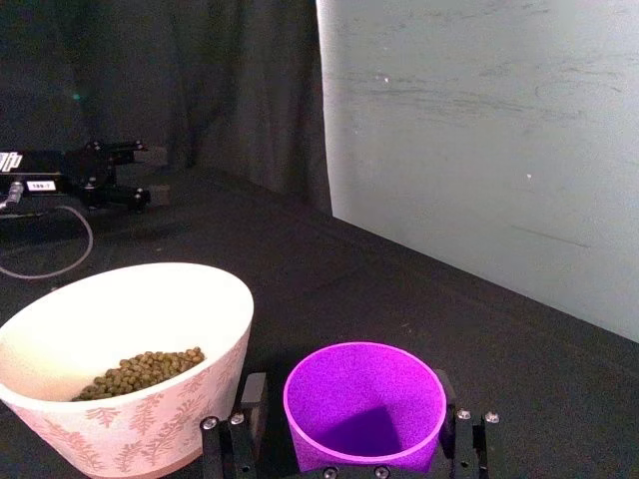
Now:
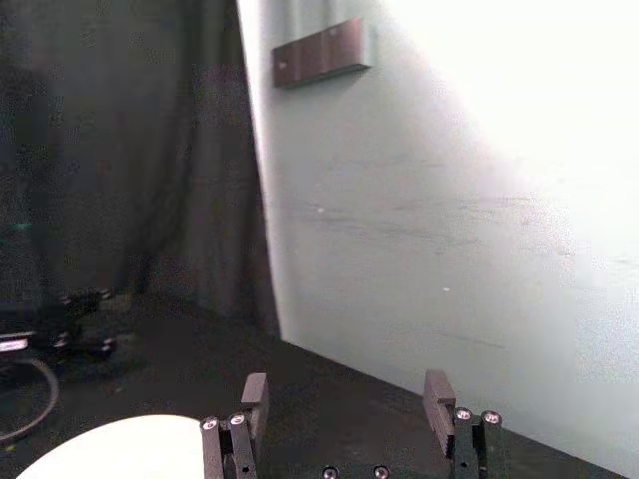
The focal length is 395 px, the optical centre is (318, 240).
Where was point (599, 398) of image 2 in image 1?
out of view
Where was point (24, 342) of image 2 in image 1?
[53, 183]
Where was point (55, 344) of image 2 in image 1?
[84, 187]
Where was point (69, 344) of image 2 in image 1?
[99, 189]
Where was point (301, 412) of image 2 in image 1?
[345, 285]
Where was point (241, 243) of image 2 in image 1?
[294, 119]
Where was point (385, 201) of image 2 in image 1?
[467, 65]
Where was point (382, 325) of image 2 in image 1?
[445, 215]
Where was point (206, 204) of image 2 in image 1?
[258, 72]
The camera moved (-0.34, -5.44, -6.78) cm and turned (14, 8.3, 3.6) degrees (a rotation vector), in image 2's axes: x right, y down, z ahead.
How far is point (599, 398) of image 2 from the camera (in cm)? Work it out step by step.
Match in image 1: out of view, so can't triangulate
Estimated depth ≈ 59.6 cm
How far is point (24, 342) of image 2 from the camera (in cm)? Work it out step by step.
Match in image 1: (53, 183)
Lens distortion: small
Without the rotation = (53, 183) rotated by (-14, -8.3, -3.6) degrees = (-40, 300)
Parallax in x = -40 − 24 = -64 px
Pixels from centre = -40 − 318 = -358 px
Depth = (focal length × move right − pixels from centre × move ahead) / parallax = (395 × (-0.34) − (-358) × (-6.78)) / (-64) = (-134.3 − 2427.24) / (-64) = -2561.54 / (-64) = 40.0 cm
